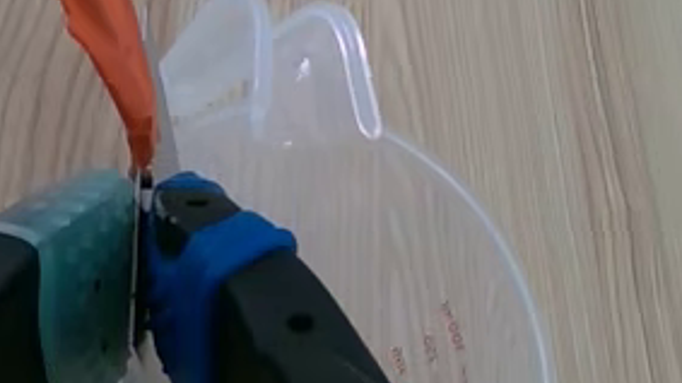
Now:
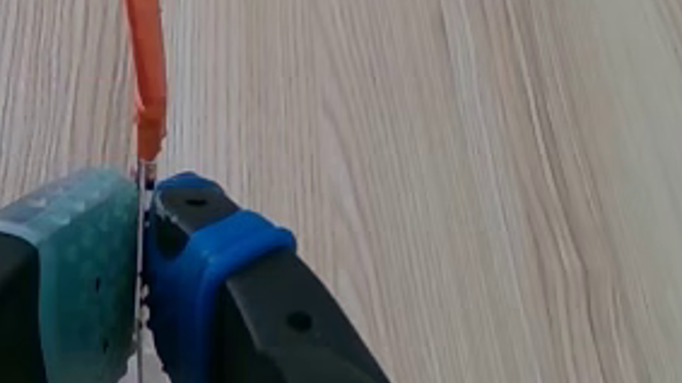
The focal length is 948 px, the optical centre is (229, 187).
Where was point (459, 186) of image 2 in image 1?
[514, 76]
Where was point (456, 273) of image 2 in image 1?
[509, 170]
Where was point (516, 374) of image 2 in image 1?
[564, 301]
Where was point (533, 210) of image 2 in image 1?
[584, 127]
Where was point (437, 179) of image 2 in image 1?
[493, 60]
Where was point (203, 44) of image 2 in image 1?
out of view
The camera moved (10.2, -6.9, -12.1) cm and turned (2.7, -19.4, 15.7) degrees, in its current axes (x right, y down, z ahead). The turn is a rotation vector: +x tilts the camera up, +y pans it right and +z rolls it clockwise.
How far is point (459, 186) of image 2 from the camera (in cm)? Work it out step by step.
In image 1: (514, 76)
Lens distortion: small
Without the rotation = (514, 76) rotated by (-2.7, 19.4, -15.7) degrees = (867, -29)
Shift in x = 867 - 459 = 408 px
Pixels from centre = 867 - 229 = 638 px
Depth = (focal length · move right - pixels from centre · move ahead) / shift = (948 · 10.2 - 638 · (-12.1)) / 408 = (9669.6 - (-7719.8)) / 408 = 17389.4 / 408 = 42.6 cm
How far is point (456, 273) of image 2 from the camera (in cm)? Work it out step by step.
In image 1: (509, 170)
Lens distortion: small
Without the rotation = (509, 170) rotated by (-2.7, 19.4, -15.7) degrees = (896, 78)
Shift in x = 896 - 456 = 440 px
Pixels from centre = 896 - 229 = 667 px
Depth = (focal length · move right - pixels from centre · move ahead) / shift = (948 · 10.2 - 667 · (-12.1)) / 440 = (9669.6 - (-8070.7)) / 440 = 17740.3 / 440 = 40.3 cm
